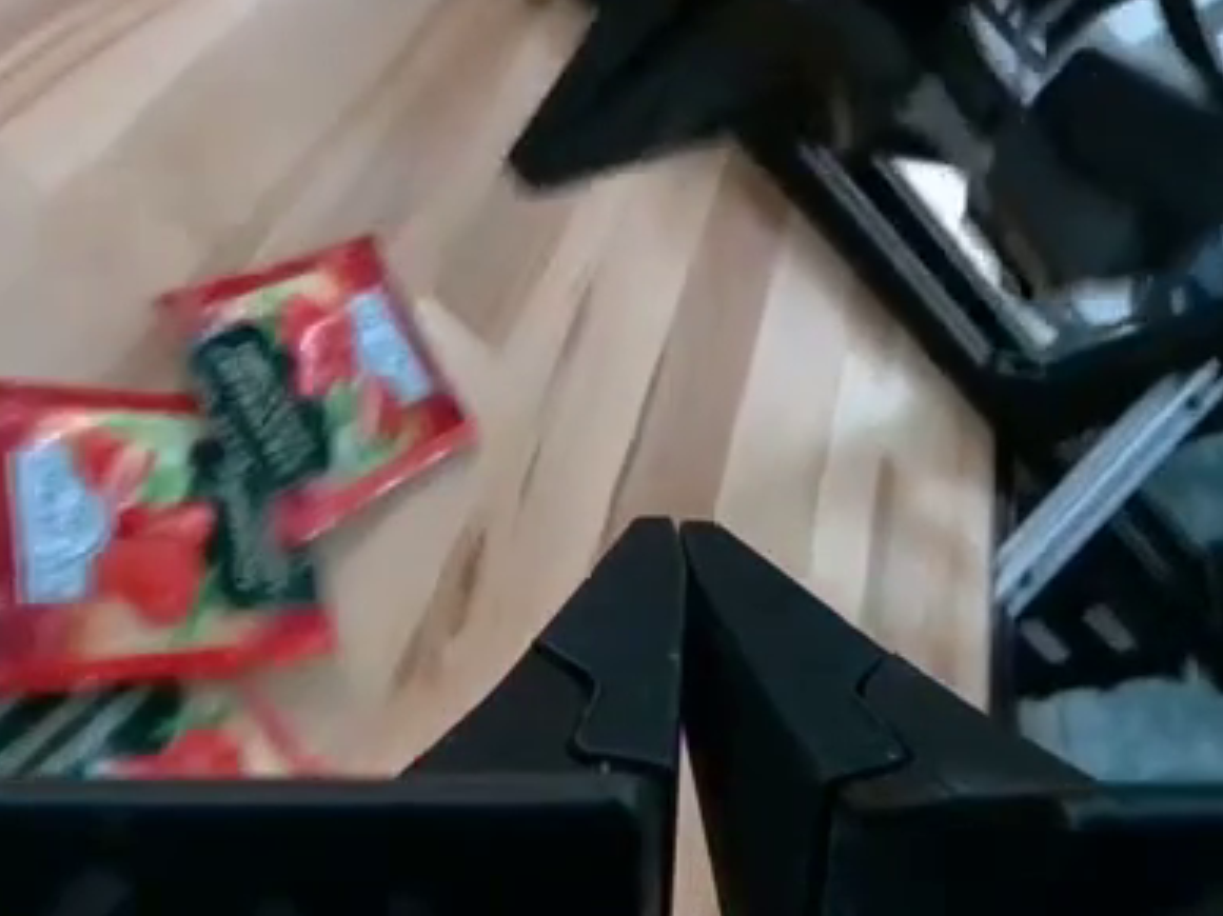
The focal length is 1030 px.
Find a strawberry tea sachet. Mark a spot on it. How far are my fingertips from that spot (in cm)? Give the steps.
Where the fingertips would meet: pixel (694, 576), depth ≈ 11.0 cm
Strawberry tea sachet: pixel (333, 409), depth ≈ 26.3 cm
Forward = object depth − fingertip depth = 26.3 − 11.0 = 15.3 cm
Right of the fingertips ≈ -7.8 cm
Down from the fingertips ≈ -1.6 cm
Straight-line distance = √(forward² + right² + down²) = √(15.3² + (-7.8)² + (-1.6)²) = 17.2 cm
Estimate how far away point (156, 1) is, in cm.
27.3
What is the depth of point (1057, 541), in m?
0.495
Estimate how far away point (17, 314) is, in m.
0.220
